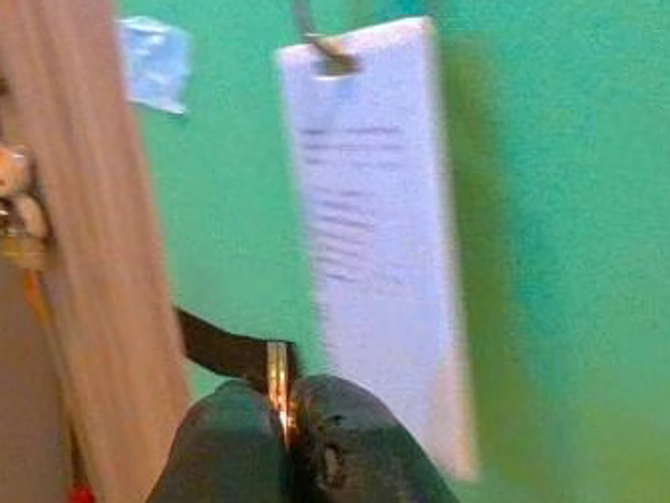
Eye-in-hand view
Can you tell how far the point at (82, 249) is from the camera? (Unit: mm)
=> 694 millimeters
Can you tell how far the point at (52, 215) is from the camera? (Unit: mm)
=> 718 millimeters
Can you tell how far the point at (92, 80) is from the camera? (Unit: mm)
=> 569 millimeters
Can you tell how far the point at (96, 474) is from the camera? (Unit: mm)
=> 856 millimeters
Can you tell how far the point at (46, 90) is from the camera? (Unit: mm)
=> 633 millimeters
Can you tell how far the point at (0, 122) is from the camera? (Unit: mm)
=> 716 millimeters
